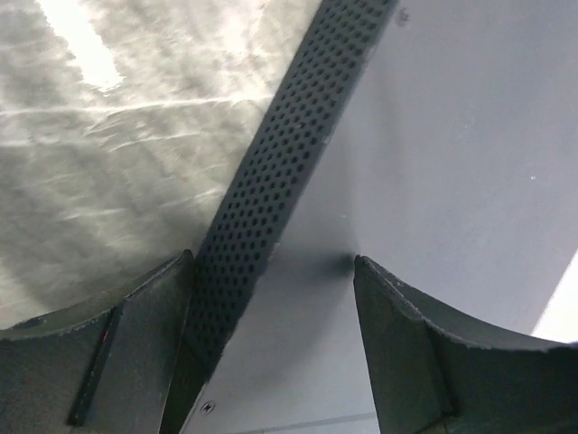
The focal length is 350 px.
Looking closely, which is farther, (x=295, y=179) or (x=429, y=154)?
(x=429, y=154)

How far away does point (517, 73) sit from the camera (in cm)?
17.9

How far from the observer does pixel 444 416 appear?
68 millimetres

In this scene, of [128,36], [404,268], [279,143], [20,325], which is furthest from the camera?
[404,268]

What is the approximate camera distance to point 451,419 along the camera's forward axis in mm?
67

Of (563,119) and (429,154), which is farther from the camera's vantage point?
(563,119)

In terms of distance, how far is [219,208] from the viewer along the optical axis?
0.150m

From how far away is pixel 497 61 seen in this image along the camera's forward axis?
16.4 centimetres

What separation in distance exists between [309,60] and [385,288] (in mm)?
93

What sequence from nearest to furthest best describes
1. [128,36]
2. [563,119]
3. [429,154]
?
[128,36], [429,154], [563,119]

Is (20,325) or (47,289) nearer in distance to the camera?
(20,325)

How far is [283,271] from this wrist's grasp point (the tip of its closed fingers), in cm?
2.2

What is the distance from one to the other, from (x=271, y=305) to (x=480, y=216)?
151 mm

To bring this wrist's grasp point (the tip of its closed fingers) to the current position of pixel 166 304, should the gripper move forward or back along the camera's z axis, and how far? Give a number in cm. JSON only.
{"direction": "back", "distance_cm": 3.3}

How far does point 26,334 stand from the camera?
0.204ft

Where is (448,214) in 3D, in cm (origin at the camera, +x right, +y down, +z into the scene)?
(8.5, -0.2, 18.6)

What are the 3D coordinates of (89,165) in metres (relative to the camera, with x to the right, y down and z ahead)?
(-0.066, -0.018, 0.118)

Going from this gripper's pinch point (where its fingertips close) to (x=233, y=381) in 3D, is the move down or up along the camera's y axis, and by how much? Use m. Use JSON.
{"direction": "down", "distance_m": 0.043}

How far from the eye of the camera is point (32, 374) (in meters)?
0.056

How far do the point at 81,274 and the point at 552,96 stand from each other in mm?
272

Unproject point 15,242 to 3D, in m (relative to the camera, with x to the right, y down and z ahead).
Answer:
(-0.087, 0.008, 0.112)

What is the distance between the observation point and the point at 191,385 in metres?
0.127

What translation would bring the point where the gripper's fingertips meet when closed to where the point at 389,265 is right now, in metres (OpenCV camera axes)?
(0.054, 0.004, 0.019)

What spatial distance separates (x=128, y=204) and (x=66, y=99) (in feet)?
0.130

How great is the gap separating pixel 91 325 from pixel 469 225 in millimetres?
199

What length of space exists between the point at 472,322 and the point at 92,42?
5.17 inches

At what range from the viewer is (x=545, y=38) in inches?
7.31
